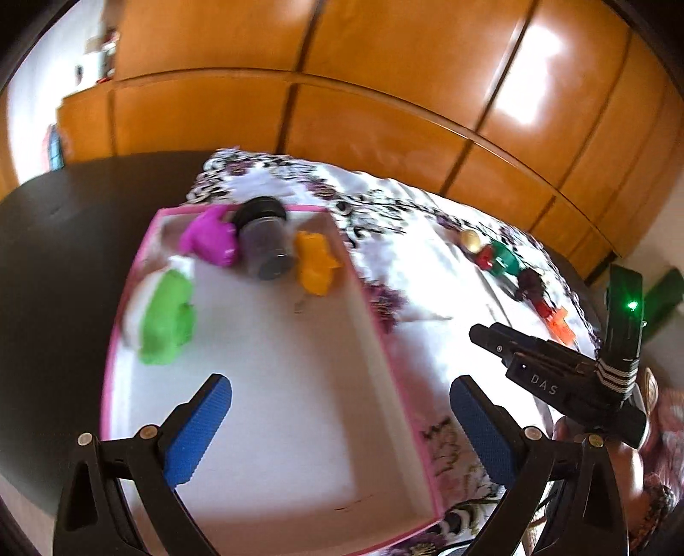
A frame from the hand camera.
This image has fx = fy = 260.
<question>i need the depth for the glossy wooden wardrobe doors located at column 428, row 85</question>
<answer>35.5 centimetres</answer>
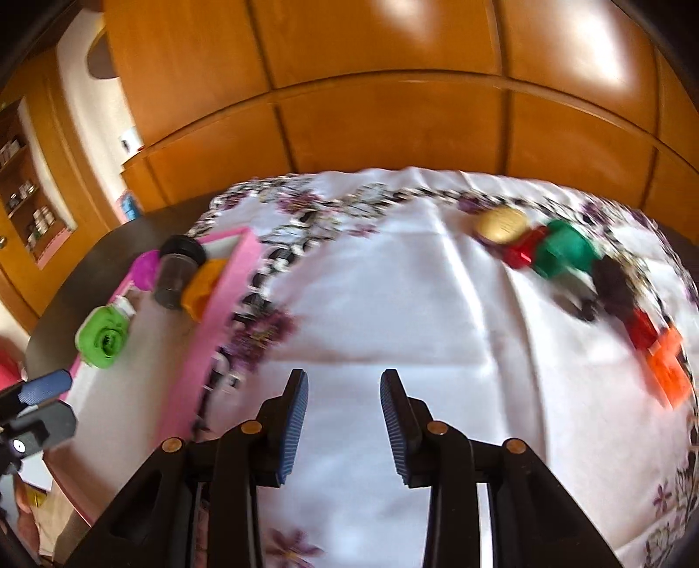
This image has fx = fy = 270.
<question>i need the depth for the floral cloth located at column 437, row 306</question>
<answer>18.8 centimetres</answer>
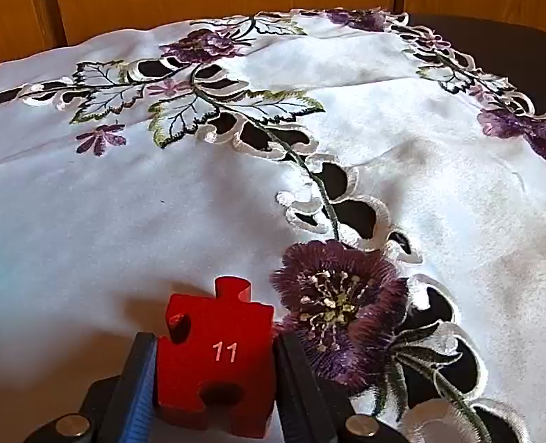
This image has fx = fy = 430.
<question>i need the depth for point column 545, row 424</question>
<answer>10.4 centimetres</answer>
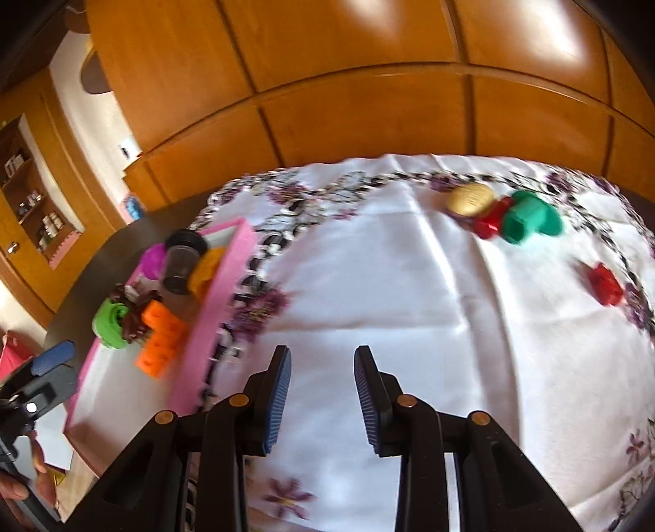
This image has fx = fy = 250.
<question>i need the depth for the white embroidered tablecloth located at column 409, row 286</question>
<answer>18.9 centimetres</answer>
